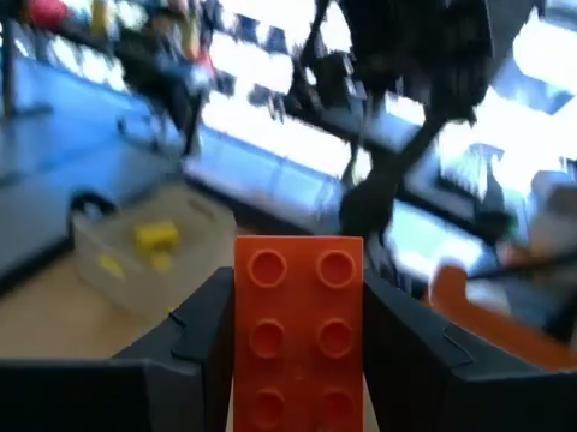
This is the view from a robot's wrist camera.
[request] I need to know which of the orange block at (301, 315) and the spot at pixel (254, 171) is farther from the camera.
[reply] spot at pixel (254, 171)
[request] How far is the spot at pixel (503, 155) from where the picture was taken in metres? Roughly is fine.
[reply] 3.3
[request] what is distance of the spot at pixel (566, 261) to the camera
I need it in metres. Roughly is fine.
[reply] 0.6
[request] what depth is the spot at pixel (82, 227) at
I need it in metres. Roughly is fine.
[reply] 0.5
